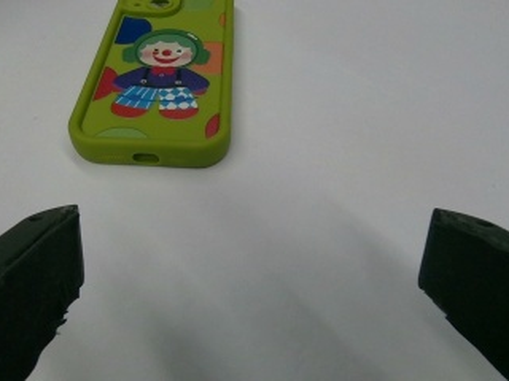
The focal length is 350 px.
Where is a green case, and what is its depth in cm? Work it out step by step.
Location: (150, 119)
Opposite edges: (86, 79), (231, 84)
Size in pixels = sqrt((231 - 86)**2 + (84 - 79)**2) = 145 px
Physical size ~ 7.4 cm
Depth = focal length * physical size / size in pixels = 350 * 7.4 / 145 = 17.9 cm
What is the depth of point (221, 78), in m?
0.180
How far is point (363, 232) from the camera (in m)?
0.142
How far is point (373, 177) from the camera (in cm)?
15.8
